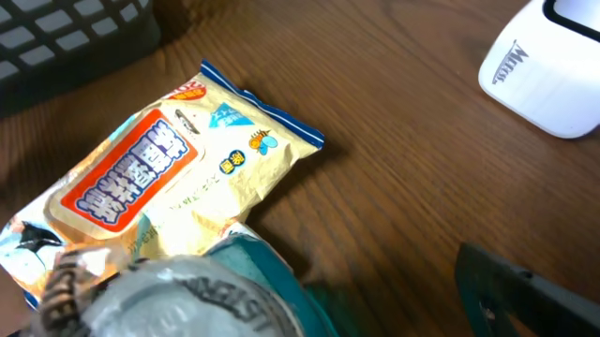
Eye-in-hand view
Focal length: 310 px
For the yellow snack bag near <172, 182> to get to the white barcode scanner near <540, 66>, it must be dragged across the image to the right.
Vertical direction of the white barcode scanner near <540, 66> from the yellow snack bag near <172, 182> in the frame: up
